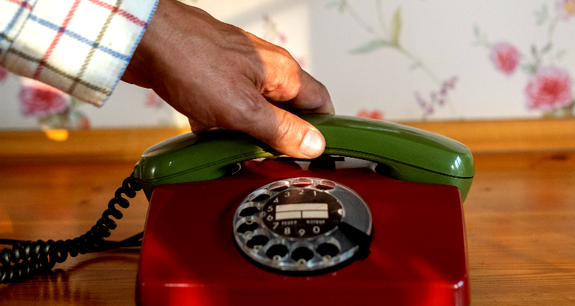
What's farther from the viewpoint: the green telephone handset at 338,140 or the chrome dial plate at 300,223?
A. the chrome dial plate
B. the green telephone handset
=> B.
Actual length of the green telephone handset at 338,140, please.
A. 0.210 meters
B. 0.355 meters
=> A.
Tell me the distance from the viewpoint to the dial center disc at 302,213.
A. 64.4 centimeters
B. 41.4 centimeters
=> B.
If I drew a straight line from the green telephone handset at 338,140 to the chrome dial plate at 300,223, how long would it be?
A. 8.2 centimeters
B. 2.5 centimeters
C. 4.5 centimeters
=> A.
